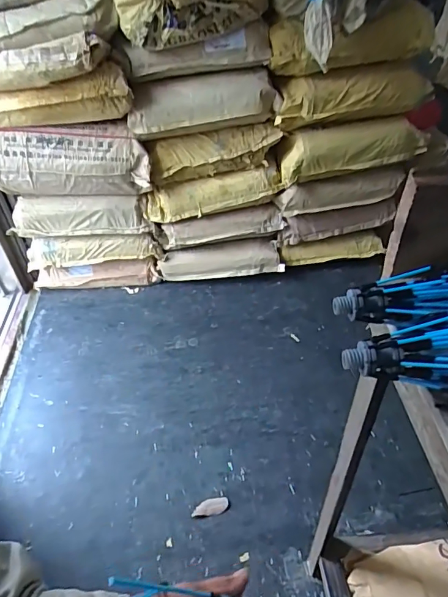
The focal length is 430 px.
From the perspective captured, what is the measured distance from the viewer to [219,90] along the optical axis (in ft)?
3.843

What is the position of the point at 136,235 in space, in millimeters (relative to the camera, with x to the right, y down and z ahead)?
(-277, -198, 1365)

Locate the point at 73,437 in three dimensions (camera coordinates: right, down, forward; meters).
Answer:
(-0.388, 0.356, 1.114)

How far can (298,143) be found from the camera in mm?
1233

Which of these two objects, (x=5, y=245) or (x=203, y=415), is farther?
(x=5, y=245)

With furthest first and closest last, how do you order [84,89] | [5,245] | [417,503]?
[5,245], [84,89], [417,503]

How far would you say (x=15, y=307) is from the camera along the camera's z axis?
1450 millimetres

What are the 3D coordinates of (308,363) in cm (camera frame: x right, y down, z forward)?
(24.2, 18.7, 124.5)

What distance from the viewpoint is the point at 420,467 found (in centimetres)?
101.7

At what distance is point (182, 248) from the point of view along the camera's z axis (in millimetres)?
1412

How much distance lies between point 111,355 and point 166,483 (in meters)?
0.425

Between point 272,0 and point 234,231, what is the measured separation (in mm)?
615

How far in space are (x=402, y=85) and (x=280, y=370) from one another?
0.835 m

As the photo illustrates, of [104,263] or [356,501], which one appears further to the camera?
[104,263]

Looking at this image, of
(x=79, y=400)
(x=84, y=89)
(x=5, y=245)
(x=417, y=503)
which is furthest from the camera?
(x=5, y=245)

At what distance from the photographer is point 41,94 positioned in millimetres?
1059

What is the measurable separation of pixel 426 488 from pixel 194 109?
107.6cm

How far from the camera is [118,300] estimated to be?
4.735ft

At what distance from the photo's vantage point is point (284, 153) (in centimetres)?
131.5

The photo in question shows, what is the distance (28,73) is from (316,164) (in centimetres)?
77.1

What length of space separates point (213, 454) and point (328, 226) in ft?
2.572

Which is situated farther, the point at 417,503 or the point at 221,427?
the point at 221,427

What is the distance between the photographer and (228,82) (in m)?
1.155
